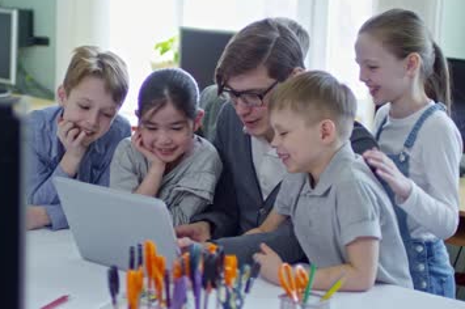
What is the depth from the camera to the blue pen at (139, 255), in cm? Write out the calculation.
Edges: (140, 243), (140, 266)
Real size across the line of sight ≈ 3.4 cm
Apparent size = 266 - 243 = 23 px
Focal length ≈ 900 px
Depth = focal length * real size / apparent size = 900 * 3.4 / 23 = 133.0 cm
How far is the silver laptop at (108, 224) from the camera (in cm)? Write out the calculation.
Edges: (54, 179), (177, 256)
Real size across the line of sight ≈ 26.6 cm
Apparent size = sqrt((177 - 54)^2 + (256 - 179)^2) = 145 px
Depth = focal length * real size / apparent size = 900 * 26.6 / 145 = 165.1 cm
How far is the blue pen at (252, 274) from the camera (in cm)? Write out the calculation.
Edges: (251, 259), (249, 292)
Real size across the line of sight ≈ 4.6 cm
Apparent size = sqrt((251 - 249)^2 + (292 - 259)^2) = 33 px
Depth = focal length * real size / apparent size = 900 * 4.6 / 33 = 125.5 cm
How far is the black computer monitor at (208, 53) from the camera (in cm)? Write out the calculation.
Edges: (201, 28), (201, 90)
Real size across the line of sight ≈ 26.0 cm
Apparent size = 90 - 28 = 62 px
Depth = focal length * real size / apparent size = 900 * 26.0 / 62 = 377.4 cm
